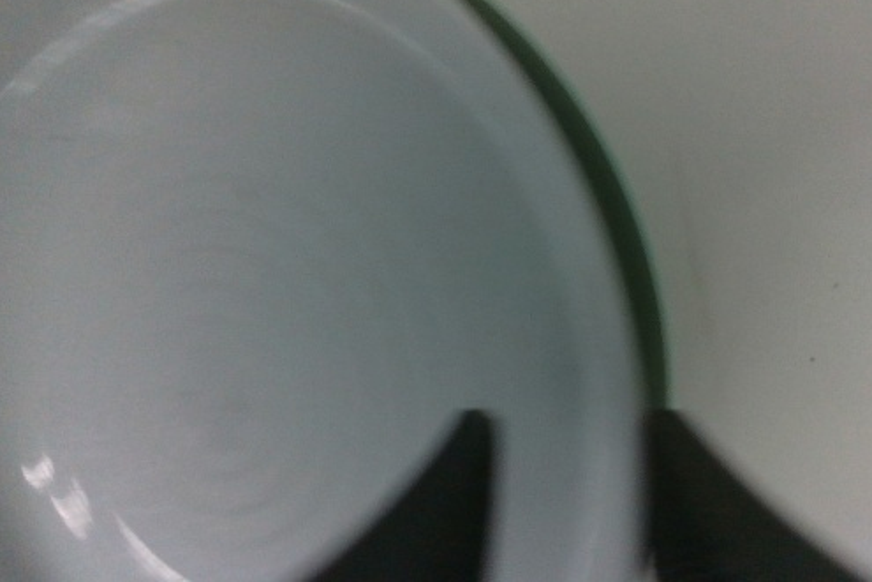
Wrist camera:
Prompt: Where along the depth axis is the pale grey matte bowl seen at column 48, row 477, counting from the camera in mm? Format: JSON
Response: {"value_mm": 190}

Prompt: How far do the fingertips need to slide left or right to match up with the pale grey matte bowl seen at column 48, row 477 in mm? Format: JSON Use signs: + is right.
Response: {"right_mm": -119}

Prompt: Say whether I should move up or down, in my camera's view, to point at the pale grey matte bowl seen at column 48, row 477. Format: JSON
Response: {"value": "down"}

